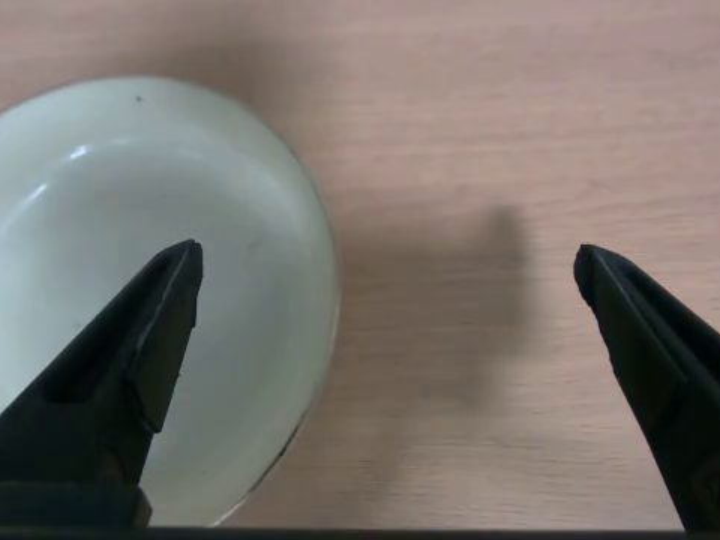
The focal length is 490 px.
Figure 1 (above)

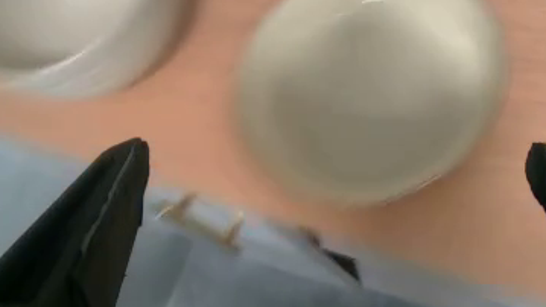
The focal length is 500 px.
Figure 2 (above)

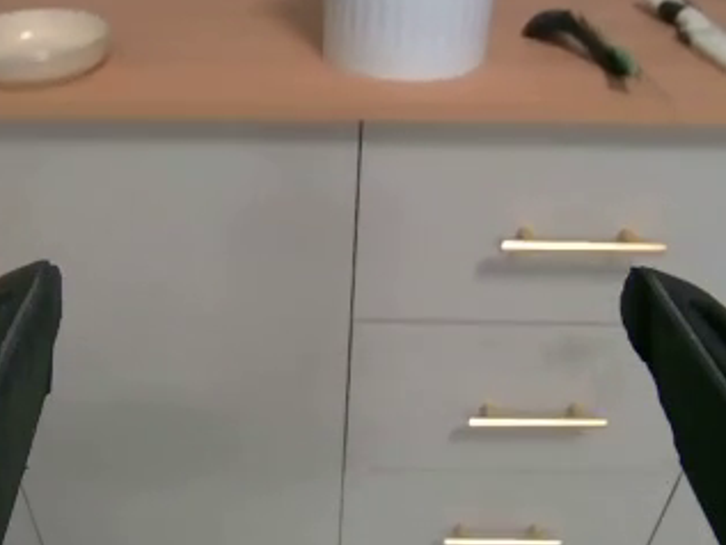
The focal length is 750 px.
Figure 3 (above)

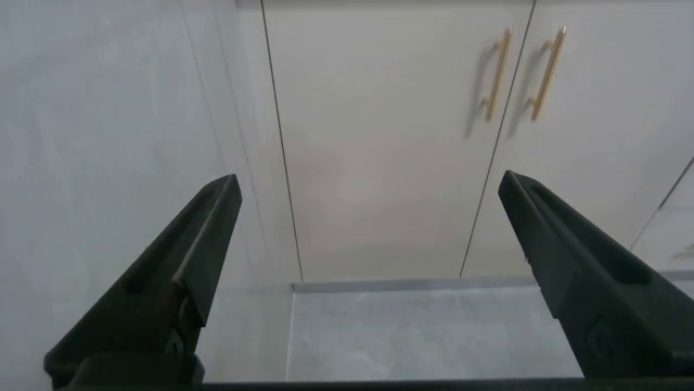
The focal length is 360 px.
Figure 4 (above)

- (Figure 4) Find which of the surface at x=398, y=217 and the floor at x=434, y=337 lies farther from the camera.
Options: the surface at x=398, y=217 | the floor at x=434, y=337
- the floor at x=434, y=337
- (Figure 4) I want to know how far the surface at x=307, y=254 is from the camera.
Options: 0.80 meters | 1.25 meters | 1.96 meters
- 0.80 meters
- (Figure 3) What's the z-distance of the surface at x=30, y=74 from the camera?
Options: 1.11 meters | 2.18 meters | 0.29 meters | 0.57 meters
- 0.57 meters
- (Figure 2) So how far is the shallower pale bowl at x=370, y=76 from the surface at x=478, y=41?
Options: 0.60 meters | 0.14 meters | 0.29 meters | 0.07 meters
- 0.07 meters
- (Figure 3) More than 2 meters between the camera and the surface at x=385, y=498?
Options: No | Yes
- No
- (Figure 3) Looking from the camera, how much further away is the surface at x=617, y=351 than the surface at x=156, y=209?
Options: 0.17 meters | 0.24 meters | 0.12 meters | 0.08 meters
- 0.12 meters
